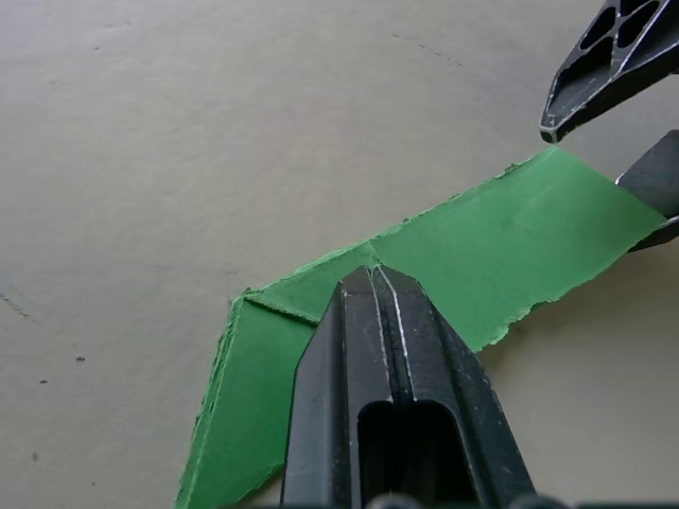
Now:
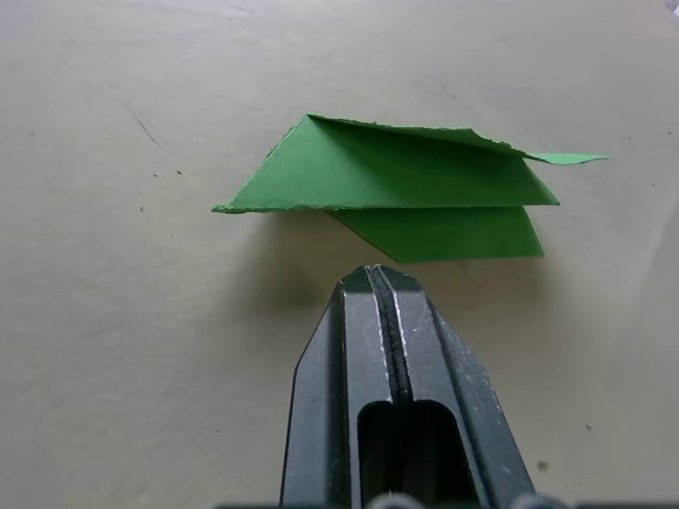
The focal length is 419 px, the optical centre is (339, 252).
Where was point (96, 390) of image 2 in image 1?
out of view
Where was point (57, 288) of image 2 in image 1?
out of view
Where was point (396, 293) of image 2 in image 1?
on the gripper
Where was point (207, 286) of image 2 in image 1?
out of view
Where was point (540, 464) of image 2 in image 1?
out of view
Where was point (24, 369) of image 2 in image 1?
out of view
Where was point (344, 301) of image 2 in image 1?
on the gripper
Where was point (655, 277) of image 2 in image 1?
out of view
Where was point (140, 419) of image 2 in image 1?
out of view
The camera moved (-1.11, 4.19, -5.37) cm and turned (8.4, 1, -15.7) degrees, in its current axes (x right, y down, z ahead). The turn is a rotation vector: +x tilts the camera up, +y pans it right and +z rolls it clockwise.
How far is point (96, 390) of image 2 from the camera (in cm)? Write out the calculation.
In image 1: out of view, so can't triangulate
Depth ~ 9.1 cm
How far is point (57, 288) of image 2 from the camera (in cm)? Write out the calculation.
In image 1: out of view, so can't triangulate
Depth ~ 9.8 cm
